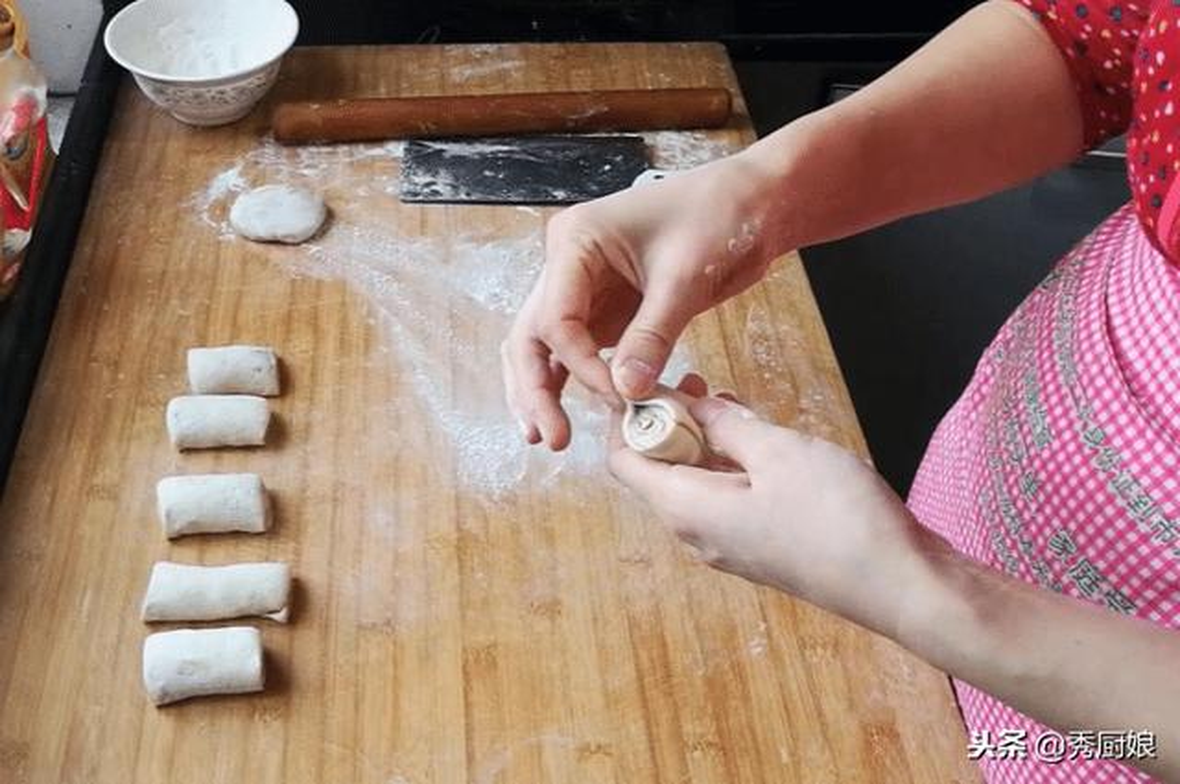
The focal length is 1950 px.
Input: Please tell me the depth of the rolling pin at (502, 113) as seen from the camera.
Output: Roughly 1.29 m.
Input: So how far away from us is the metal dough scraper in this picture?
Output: Roughly 1.28 m.
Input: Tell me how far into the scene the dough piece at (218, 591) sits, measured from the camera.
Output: Roughly 1.03 m.
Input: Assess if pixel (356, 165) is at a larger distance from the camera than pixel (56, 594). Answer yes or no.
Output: Yes.
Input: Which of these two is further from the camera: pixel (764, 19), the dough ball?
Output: Pixel (764, 19).
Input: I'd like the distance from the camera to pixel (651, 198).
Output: Roughly 0.99 m.
